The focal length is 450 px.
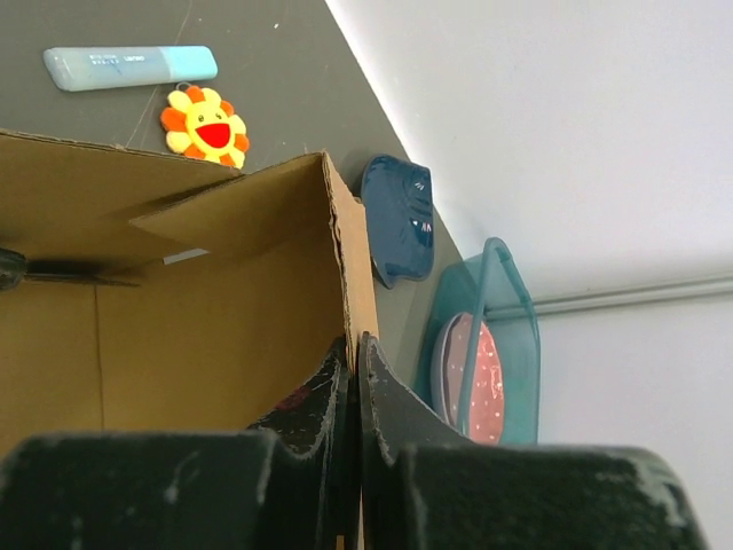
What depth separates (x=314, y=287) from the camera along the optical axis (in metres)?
0.188

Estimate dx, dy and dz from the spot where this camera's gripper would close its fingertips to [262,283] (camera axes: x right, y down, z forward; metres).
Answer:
(-0.042, -0.018, 0.052)

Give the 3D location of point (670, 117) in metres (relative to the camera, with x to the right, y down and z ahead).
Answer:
(0.357, -0.190, 0.521)

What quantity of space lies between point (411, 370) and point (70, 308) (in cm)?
39.0

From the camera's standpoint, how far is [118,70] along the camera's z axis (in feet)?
0.907

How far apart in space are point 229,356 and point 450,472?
19.0cm

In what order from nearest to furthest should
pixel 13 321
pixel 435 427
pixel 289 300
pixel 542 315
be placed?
pixel 435 427 < pixel 289 300 < pixel 13 321 < pixel 542 315

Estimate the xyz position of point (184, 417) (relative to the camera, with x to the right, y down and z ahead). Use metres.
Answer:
(-0.088, 0.067, 0.216)

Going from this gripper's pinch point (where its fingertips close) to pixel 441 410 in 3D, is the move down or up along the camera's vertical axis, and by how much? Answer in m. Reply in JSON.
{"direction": "down", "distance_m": 0.137}

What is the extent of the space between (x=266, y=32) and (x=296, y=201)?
33.8 centimetres

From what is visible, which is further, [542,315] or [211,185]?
[542,315]

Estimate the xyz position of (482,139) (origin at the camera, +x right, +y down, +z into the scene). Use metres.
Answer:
(0.160, -0.191, 0.613)

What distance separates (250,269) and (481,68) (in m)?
0.467

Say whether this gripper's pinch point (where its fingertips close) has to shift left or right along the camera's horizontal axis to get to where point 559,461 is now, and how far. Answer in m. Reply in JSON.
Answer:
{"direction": "right", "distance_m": 0.018}

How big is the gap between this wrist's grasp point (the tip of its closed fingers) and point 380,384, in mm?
53

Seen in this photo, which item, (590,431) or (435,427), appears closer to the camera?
(435,427)

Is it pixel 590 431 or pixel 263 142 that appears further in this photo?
pixel 590 431

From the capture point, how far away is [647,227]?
0.635 m

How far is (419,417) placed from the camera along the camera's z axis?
80 millimetres

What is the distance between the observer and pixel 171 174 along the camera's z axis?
141 mm

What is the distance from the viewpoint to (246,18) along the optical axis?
40.2cm

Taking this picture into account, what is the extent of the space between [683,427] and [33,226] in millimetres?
694

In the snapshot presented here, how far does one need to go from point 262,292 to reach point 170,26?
255 millimetres

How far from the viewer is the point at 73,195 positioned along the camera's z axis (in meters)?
0.148

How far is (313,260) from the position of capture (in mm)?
187

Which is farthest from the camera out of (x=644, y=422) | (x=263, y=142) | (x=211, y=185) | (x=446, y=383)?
(x=644, y=422)

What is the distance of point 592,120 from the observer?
1.808ft
